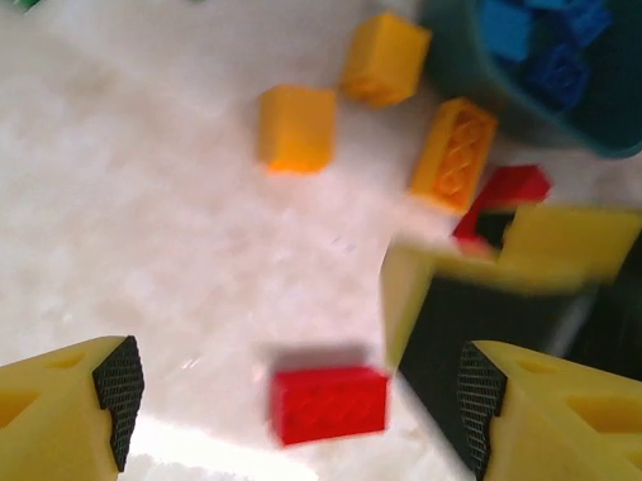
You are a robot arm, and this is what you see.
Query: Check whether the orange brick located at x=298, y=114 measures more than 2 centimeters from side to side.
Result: yes
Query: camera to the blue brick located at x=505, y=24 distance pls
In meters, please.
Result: Around 0.297 meters.
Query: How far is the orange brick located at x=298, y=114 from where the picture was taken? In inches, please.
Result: Close to 9.8 inches.
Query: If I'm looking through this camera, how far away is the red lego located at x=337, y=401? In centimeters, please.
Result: 26.5 centimeters.
